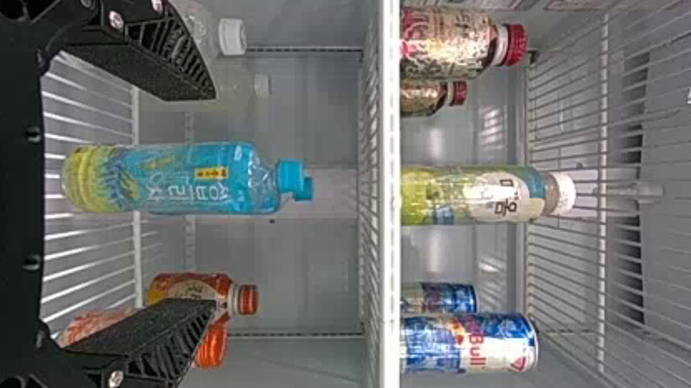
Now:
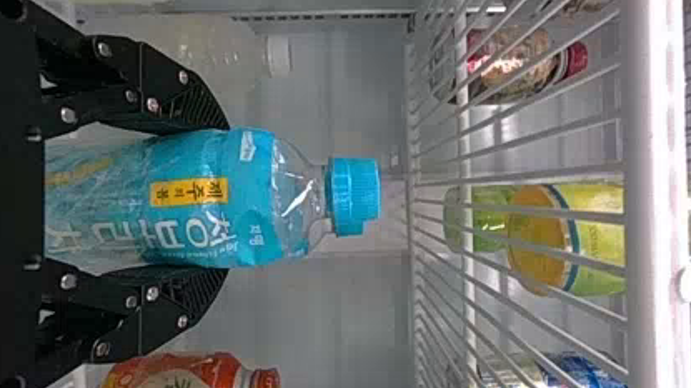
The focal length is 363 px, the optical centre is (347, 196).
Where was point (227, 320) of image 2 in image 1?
[226, 265]
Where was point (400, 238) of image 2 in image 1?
[352, 210]
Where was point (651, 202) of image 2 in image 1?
[383, 172]
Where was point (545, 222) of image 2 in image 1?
hidden
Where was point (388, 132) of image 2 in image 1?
[346, 133]
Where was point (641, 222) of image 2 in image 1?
[381, 179]
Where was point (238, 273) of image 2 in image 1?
[235, 232]
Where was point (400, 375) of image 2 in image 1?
[350, 309]
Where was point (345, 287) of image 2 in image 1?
[312, 244]
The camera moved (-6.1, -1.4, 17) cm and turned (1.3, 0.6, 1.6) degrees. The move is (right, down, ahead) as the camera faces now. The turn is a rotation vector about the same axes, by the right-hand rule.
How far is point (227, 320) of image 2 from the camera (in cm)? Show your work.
Match in image 1: (226, 265)
Lens distortion: small
Without the rotation = (226, 265) rotated by (-1.3, -0.6, -1.6) degrees = (223, 277)
Shift in y = 277 - 320 = -43 px
Pixels from centre = 277 - 196 = 81 px
Depth = (focal length * move down - pixels from centre * move ahead) / shift = (363 * (-1.4) - 81 * 17) / (-43) = (-508.2 - 1377) / (-43) = -1885.2 / (-43) = 43.8 cm
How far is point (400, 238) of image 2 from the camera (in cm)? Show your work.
Match in image 1: (352, 210)
Lens distortion: small
Without the rotation = (352, 210) rotated by (-1.3, -0.6, -1.6) degrees = (349, 218)
Shift in x = 349 - 400 = -51 px
Pixels from centre = 349 - 347 = 2 px
Depth = (focal length * move right - pixels from centre * move ahead) / shift = (363 * (-6.1) - 2 * 17) / (-51) = (-2214.3 - 34) / (-51) = -2248.3 / (-51) = 44.1 cm
